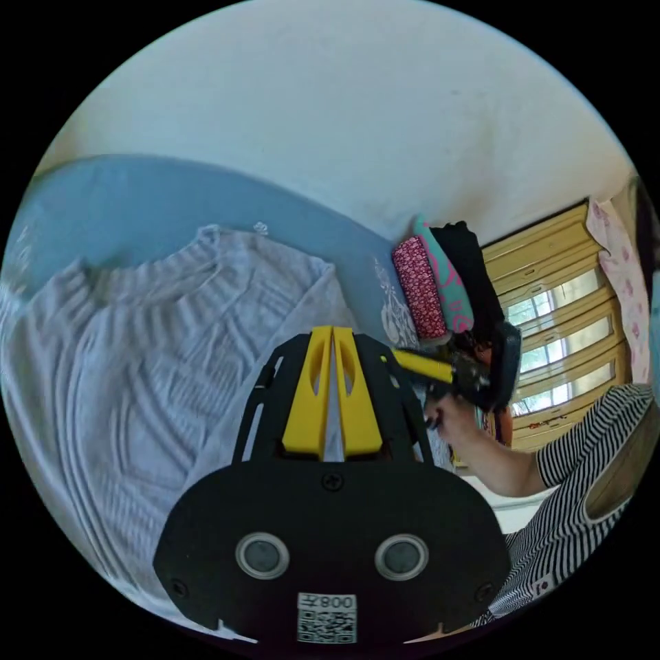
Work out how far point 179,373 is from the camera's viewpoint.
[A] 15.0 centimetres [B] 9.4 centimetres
[A]

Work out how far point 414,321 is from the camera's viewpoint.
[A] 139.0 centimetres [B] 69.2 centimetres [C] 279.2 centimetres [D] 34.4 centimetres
[B]

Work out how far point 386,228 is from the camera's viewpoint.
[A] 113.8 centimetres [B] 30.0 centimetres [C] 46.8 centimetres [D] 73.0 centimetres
[D]

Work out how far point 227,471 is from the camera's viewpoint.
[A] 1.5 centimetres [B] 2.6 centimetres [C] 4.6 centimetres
[C]

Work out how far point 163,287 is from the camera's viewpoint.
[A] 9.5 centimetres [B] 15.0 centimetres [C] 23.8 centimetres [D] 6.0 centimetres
[B]

